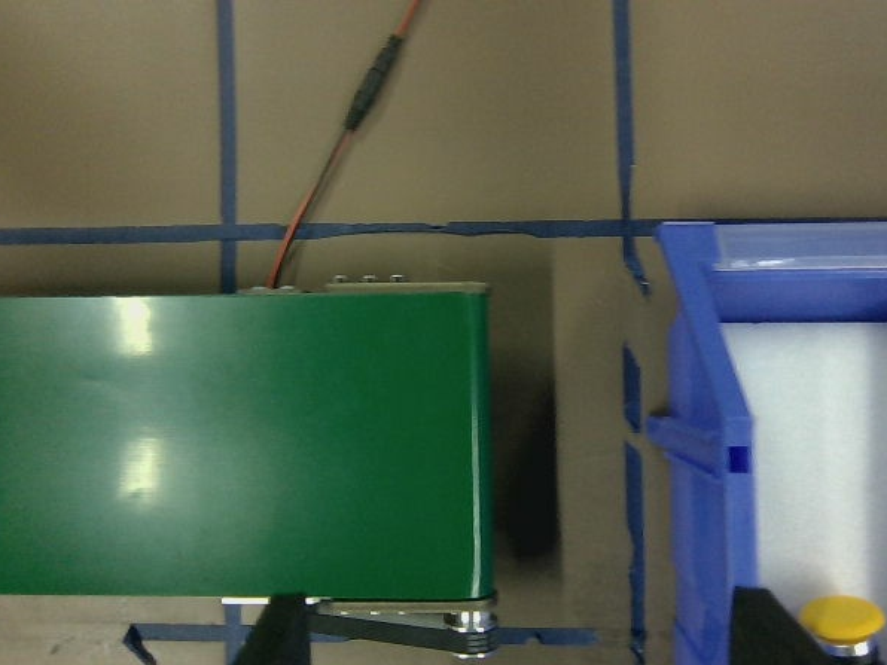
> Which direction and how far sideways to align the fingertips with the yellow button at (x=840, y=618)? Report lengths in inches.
7.2 in right
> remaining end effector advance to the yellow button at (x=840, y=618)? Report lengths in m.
0.188 m
